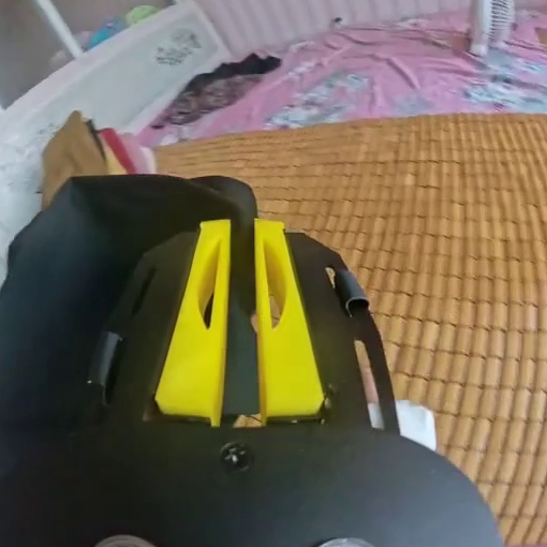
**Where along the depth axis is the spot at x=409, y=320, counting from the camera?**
~36.2 centimetres.

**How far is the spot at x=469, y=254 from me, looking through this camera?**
~37.4 centimetres.

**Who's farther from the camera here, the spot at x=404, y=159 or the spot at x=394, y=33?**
The spot at x=394, y=33.

